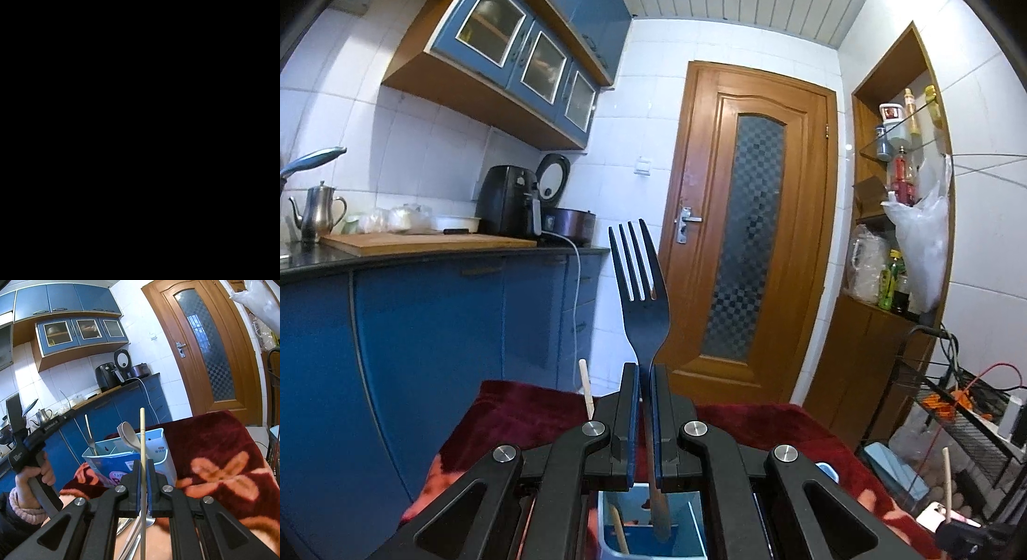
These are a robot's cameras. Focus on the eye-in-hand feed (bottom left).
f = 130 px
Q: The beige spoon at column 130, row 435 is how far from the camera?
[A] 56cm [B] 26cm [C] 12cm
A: B
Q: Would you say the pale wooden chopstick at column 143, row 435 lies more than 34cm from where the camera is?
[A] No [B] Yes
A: A
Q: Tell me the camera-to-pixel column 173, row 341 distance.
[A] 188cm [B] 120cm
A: B
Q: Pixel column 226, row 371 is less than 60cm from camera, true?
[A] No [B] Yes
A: A
